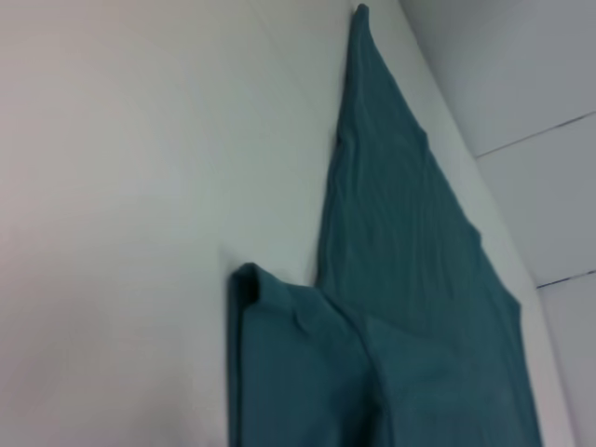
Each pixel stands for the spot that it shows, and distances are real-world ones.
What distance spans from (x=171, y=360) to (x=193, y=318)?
0.022 meters

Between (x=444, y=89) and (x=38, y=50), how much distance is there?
2.947 ft

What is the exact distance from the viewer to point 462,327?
57.3cm

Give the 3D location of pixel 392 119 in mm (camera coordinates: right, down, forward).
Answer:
(106, -114, 602)

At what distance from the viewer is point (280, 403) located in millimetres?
252

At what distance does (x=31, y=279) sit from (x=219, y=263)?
0.093m

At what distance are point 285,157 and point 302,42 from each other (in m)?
0.144

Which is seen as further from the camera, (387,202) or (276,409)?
(387,202)

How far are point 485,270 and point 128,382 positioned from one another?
676 millimetres

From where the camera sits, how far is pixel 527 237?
118.9cm

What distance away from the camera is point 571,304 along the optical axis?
47.53 inches

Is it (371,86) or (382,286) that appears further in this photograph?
(371,86)

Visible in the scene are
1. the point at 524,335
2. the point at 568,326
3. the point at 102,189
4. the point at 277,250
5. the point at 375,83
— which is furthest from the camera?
the point at 568,326

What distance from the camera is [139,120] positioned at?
232mm

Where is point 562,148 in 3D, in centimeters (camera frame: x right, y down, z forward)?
(49.5, -14.5, 104.9)

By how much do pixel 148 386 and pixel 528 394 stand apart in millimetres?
676

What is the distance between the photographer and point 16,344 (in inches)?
6.03

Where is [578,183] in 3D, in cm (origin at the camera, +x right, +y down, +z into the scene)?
(54.5, -8.3, 109.1)

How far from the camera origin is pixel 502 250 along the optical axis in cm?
101.5

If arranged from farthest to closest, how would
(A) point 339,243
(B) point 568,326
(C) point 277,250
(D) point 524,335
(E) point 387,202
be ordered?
(B) point 568,326, (D) point 524,335, (E) point 387,202, (A) point 339,243, (C) point 277,250

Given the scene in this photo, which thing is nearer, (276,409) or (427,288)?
(276,409)

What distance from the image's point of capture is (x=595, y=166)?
1063 millimetres

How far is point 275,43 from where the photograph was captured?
39.3cm
